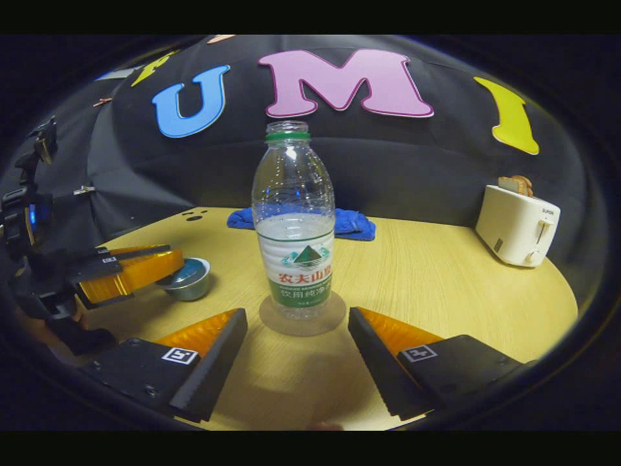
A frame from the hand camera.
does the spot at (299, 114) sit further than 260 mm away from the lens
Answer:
yes
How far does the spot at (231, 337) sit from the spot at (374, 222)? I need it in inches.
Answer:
The distance is about 17.9 in.
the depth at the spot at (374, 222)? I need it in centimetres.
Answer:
48.3 cm or so.
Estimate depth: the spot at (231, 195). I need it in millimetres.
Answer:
Depth: 643 mm.
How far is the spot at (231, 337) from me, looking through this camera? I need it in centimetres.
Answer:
Somewhere near 9.5 cm.
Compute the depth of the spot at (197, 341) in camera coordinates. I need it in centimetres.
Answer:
7.8 cm.
